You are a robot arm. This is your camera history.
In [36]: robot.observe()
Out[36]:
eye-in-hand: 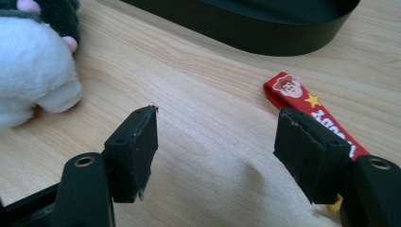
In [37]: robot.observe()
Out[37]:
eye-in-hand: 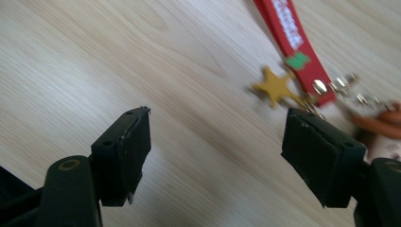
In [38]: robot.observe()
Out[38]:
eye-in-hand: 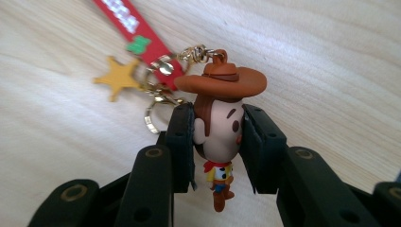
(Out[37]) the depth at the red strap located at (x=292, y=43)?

13.1 centimetres

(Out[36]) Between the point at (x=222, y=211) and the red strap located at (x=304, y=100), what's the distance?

8.2 centimetres

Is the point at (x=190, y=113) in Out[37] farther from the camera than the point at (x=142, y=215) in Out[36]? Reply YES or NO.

YES

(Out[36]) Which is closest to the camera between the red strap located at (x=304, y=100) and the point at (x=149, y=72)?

the red strap located at (x=304, y=100)

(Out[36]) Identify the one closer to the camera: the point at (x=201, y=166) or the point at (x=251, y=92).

the point at (x=201, y=166)

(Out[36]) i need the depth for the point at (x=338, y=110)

14.3 centimetres

